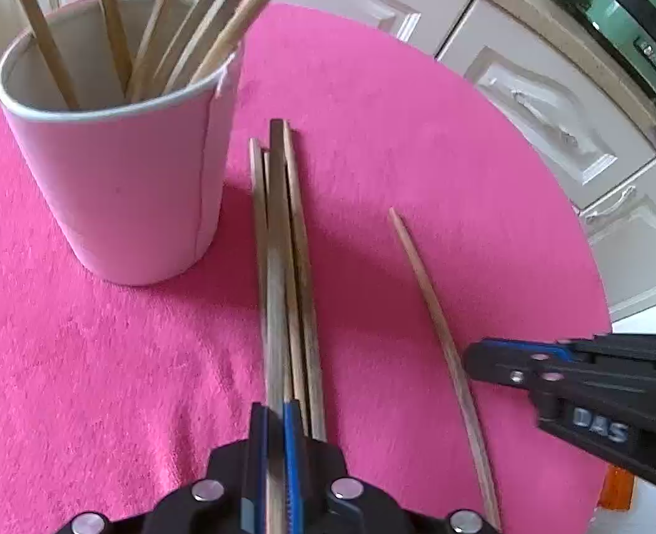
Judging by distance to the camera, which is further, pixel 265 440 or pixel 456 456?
pixel 456 456

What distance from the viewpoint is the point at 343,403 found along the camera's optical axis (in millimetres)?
170

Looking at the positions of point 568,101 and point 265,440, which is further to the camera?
point 568,101

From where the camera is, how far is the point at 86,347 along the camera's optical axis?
142mm

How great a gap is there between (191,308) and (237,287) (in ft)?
0.079

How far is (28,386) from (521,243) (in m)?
0.312

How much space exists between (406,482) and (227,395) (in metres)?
0.096

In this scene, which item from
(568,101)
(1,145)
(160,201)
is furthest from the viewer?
(568,101)

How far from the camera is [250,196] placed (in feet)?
0.653

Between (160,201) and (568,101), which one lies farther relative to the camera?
(568,101)

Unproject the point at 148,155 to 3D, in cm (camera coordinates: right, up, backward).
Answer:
(-4.7, 3.1, -9.3)

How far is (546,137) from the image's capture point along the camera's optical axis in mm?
550

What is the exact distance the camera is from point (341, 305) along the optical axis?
0.190m

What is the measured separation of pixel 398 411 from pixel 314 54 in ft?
0.857

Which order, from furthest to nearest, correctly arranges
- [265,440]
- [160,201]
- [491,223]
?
[491,223], [160,201], [265,440]

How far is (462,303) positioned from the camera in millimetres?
216

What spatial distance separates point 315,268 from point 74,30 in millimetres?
153

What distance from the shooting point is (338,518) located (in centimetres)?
6.8

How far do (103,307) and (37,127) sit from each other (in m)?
0.102

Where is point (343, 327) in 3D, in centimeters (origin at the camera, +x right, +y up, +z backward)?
(0.8, -2.9, -18.5)

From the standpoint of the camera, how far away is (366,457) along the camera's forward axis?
0.163m

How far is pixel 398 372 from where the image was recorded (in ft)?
0.608

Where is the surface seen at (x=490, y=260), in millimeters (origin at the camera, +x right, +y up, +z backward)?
(107, 7, -239)
